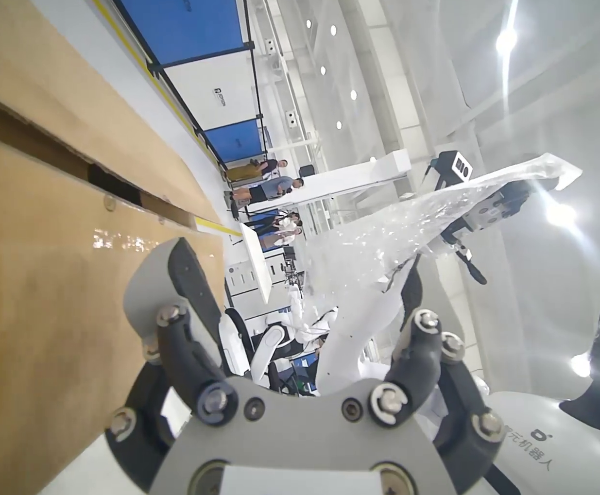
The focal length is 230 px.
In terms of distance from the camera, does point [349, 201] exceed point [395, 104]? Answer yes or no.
Yes.
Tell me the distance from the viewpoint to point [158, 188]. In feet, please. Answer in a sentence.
The camera is separated from point [158, 188] by 0.6 feet.
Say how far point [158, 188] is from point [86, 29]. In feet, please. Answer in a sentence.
The 3D distance between point [158, 188] and point [86, 29] comes to 7.4 feet.
